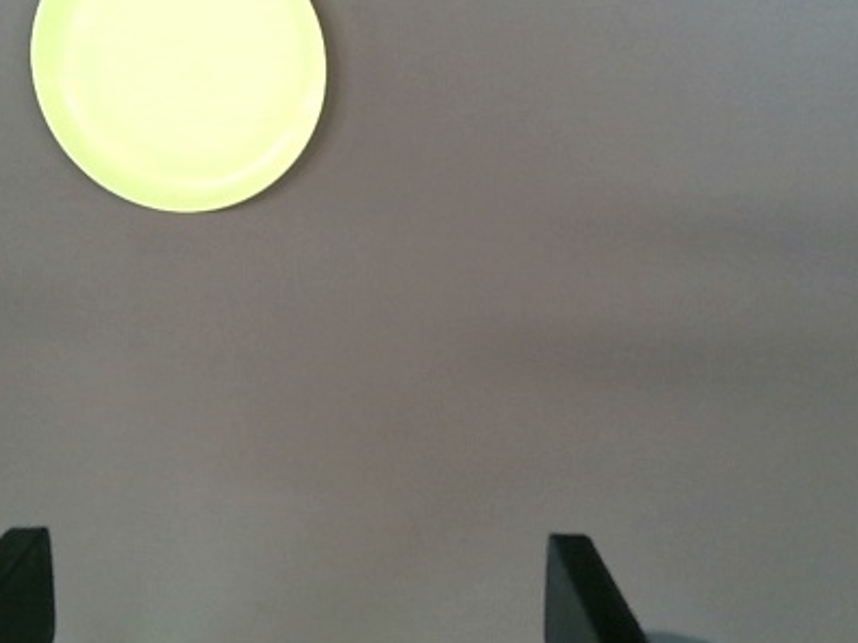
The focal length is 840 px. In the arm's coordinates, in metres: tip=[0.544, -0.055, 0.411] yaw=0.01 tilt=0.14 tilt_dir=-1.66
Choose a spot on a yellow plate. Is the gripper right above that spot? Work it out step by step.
Yellow plate: at (181, 64)
Spot straight below the gripper: (349, 179)
Gap right in the image ≈ -0.108 m
Gap up in the image ≈ 0.077 m
Image right, in the arm's axes = (cos(yaw), sin(yaw)) = (cos(0.01), sin(0.01)) = (1.000, 0.010)
Image up, in the arm's axes = (-sin(yaw), cos(yaw)) = (-0.010, 1.000)
Move = gap right × image right + gap up × image up = -0.108 × (1.000, 0.010) + 0.077 × (-0.010, 1.000) = (-0.109, 0.076) m
Goal = tip + move = (0.544, -0.055) + (-0.109, 0.076) = (0.435, 0.021) m
Length of the move = √((-0.109)² + 0.076²) = 0.133 m
Lined up (within 0.02 m)? 0.133 ≥ 0.02, so no
